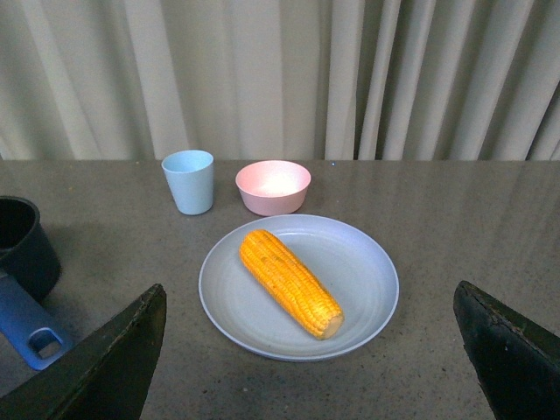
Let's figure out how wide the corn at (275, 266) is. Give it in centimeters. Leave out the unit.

4.7

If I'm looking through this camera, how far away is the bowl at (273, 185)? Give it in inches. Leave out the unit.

23.7

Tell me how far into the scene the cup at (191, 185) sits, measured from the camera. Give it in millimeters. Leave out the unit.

511

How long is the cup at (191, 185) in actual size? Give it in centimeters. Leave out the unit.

10.2

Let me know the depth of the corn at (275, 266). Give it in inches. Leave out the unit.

15.1

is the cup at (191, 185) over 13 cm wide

nope

